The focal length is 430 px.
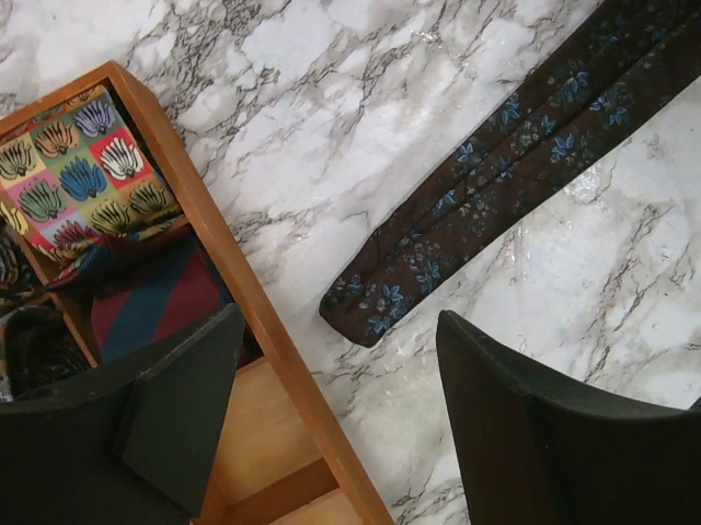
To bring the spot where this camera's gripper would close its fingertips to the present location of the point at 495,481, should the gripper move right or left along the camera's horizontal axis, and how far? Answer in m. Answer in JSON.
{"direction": "right", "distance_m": 0.036}

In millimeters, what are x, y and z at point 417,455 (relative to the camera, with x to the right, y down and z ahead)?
(43, 125, 283)

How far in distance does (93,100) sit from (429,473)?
0.953ft

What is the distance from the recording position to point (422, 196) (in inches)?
10.61

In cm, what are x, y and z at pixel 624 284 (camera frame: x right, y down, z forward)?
(17.9, 1.1, 28.1)

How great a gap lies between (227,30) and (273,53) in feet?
0.104

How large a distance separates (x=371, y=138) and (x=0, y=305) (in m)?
0.218

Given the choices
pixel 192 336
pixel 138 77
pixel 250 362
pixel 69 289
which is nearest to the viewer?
pixel 192 336

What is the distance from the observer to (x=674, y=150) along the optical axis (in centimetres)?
27.7

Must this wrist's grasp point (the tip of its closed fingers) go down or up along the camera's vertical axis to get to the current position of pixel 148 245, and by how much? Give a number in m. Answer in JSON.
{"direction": "up", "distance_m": 0.029}

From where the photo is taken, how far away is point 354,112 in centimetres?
27.0

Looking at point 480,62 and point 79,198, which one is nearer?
point 79,198

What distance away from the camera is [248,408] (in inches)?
10.81

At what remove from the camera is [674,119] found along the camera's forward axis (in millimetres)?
276

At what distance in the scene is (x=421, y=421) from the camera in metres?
0.282

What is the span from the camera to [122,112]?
0.746ft

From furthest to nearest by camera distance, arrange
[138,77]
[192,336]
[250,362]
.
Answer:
[138,77] → [250,362] → [192,336]

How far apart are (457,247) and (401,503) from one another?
174 millimetres

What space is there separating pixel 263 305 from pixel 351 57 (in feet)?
0.537

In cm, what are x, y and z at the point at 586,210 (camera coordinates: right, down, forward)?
(15.2, -3.7, 27.8)

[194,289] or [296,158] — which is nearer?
[194,289]

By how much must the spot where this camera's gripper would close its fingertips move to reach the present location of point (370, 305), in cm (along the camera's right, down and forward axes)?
(1.7, 0.4, 11.1)

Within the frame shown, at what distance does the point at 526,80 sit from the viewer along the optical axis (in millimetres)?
270

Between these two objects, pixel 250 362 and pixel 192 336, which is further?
pixel 250 362

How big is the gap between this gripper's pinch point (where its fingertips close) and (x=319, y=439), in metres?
0.110

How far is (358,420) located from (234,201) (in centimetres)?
16.3

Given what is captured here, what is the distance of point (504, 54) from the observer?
0.888 ft
